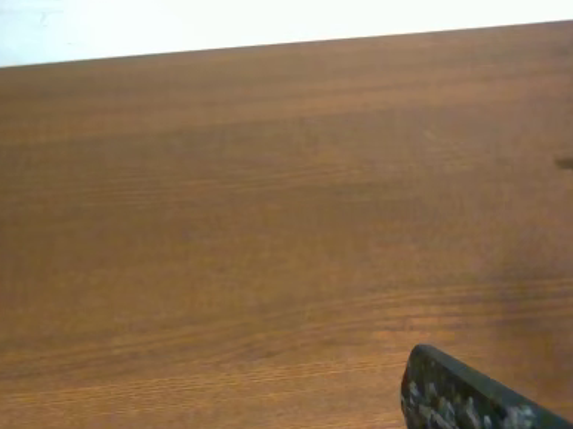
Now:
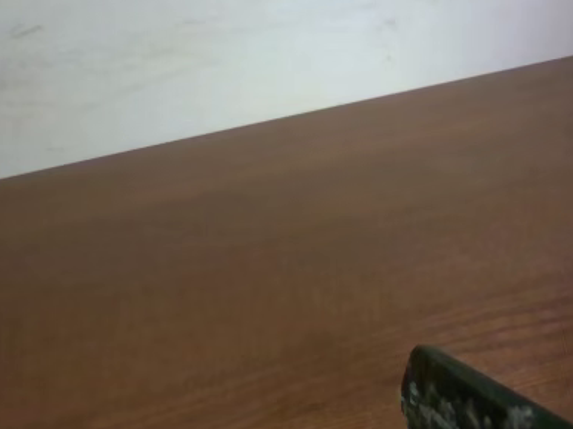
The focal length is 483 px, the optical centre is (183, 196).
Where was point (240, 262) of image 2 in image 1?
[235, 213]
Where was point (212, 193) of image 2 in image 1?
[221, 128]
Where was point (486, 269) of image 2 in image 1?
[425, 260]
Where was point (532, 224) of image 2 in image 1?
[476, 222]
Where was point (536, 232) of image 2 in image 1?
[476, 232]
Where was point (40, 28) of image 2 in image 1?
out of view
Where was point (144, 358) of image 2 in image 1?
[151, 292]
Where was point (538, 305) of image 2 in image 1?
[450, 300]
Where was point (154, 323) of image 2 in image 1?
[160, 261]
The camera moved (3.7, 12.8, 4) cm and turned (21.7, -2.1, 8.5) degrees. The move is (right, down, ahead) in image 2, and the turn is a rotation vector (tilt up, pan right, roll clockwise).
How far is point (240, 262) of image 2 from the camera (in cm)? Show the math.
Match in image 1: (235, 213)
Lens distortion: small
With the camera's turn undone = (235, 213) rotated by (-21.7, 2.1, -8.5) degrees = (275, 398)
Shift in y = 398 − 262 = 136 px
Pixels from centre = 398 − 196 = 202 px
Depth = (focal length × move down − pixels from centre × move ahead) / shift = (483 × 12.8 − 202 × 4) / 136 = (6182.4 − 808) / 136 = 5374.4 / 136 = 39.5 cm
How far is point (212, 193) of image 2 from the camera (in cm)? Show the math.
Match in image 1: (221, 128)
Lens distortion: small
With the camera's turn undone = (221, 128) rotated by (-21.7, 2.1, -8.5) degrees = (243, 307)
Shift in y = 307 − 193 = 114 px
Pixels from centre = 307 − 196 = 111 px
Depth = (focal length × move down − pixels from centre × move ahead) / shift = (483 × 12.8 − 111 × 4) / 114 = (6182.4 − 444) / 114 = 5738.4 / 114 = 50.3 cm
